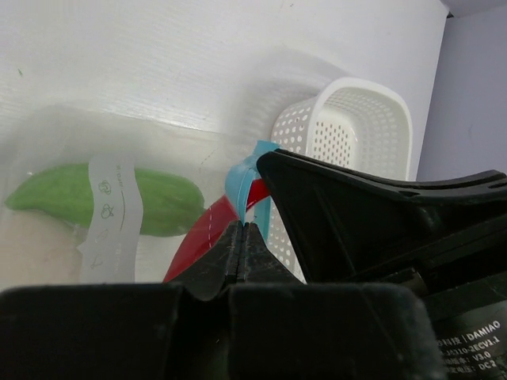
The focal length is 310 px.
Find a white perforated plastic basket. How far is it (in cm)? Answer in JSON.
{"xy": [354, 126], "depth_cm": 49.1}
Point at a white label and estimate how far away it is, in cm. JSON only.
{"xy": [108, 249], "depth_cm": 29.4}
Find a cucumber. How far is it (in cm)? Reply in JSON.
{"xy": [59, 191], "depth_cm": 24.8}
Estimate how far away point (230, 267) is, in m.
0.090
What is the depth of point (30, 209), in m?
0.244
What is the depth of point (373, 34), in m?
0.495
